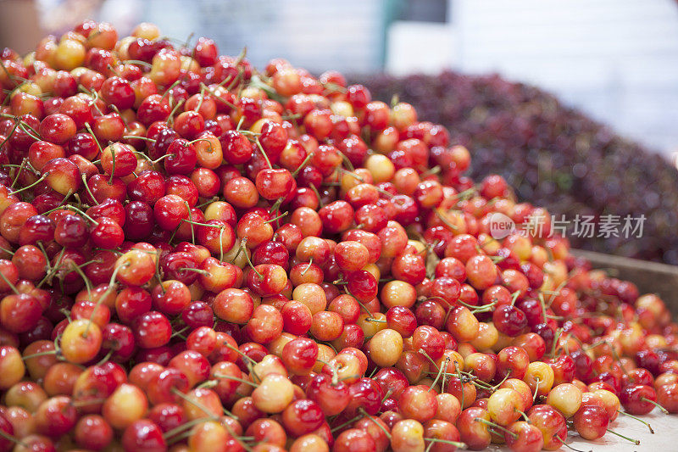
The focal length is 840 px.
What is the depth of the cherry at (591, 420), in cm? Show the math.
Edge pixels: (572, 421), (609, 421)
True size ≈ 2.5 cm
Size in pixels = 609 - 572 = 37 px
Depth = focal length × true size / size in pixels = 840 × 2.5 / 37 = 56.8 cm
